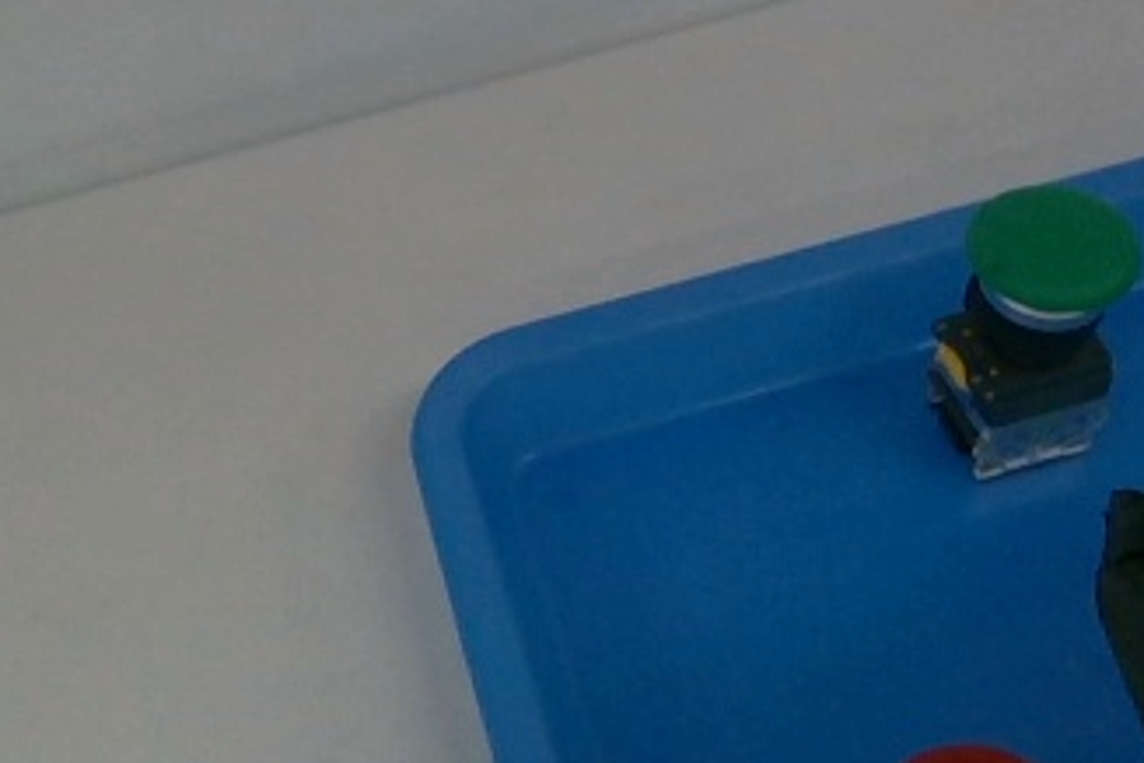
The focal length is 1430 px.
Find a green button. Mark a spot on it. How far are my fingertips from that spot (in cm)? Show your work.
Where the fingertips would meet: at (536, 569), depth: about 10.0 cm
Green button: at (1051, 250), depth: about 33.2 cm
Forward = object depth - fingertip depth = 33.2 - 10.0 = 23.2 cm
Right of the fingertips: about 14.1 cm
Down from the fingertips: about -2.2 cm
Total distance = sqrt(forward^2 + right^2 + down^2) = sqrt(23.2^2 + 14.1^2 + (-2.2)^2) = 27.2 cm
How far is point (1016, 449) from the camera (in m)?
0.37
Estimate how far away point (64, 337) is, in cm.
47.1
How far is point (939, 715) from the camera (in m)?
0.34
